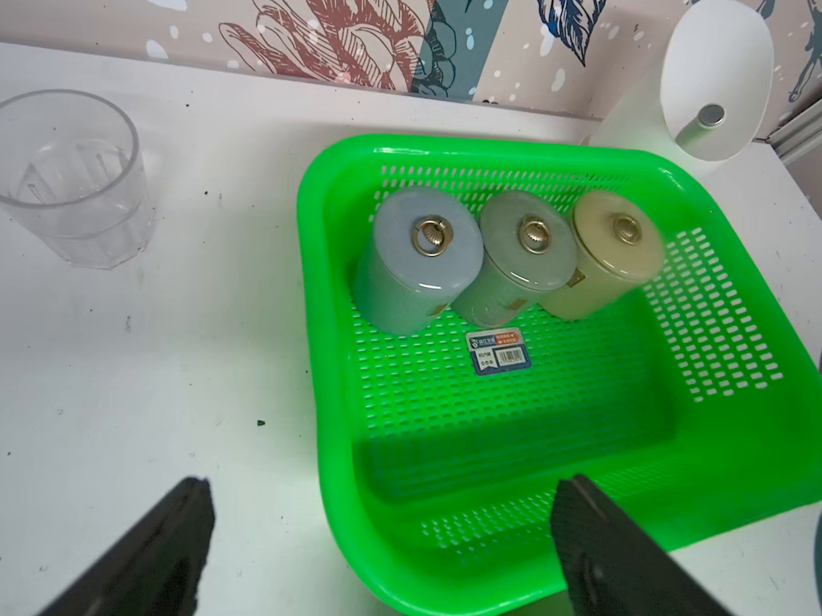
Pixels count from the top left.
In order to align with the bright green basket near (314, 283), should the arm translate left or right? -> Left
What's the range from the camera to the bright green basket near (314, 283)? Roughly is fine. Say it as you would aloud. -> Nine inches
